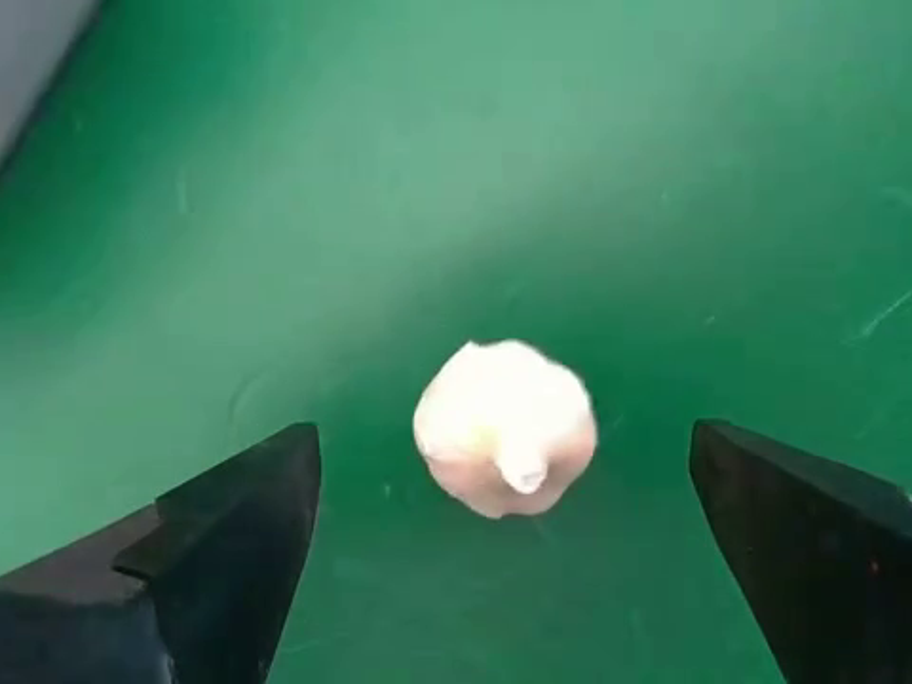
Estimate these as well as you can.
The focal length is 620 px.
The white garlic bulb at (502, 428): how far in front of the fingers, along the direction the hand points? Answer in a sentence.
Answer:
For the fingertips to be even with the white garlic bulb at (502, 428), the arm must advance 0.012 m.
